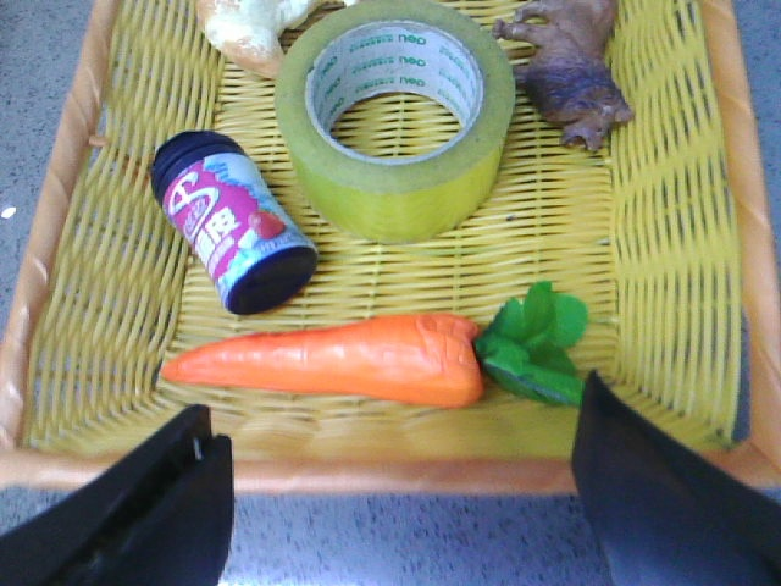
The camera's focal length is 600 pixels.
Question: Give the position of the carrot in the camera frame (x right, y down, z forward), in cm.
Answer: (1.2, 3.2, 23.8)

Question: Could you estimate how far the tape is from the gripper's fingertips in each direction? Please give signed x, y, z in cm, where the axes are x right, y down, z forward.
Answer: (-1.0, -14.9, 19.1)

